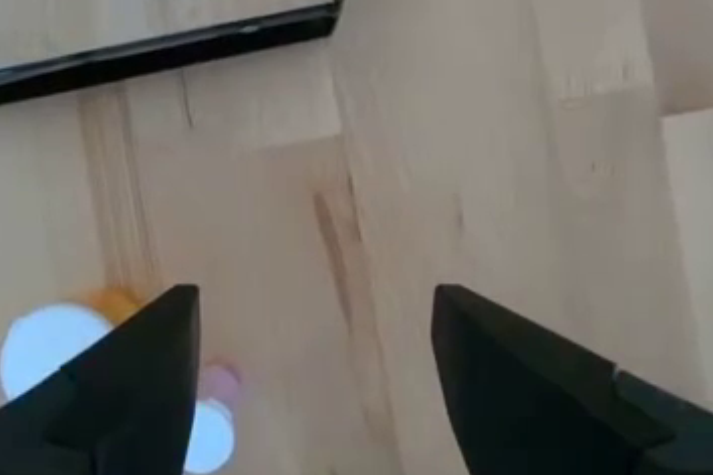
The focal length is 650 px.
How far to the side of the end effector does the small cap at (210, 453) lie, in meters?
0.034 meters to the left, approximately.
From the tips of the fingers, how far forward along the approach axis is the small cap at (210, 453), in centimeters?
9.9 centimeters along the approach axis.
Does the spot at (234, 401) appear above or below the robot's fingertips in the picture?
The spot at (234, 401) appears below the robot's fingertips in the picture.
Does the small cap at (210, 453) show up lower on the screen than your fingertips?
Yes.
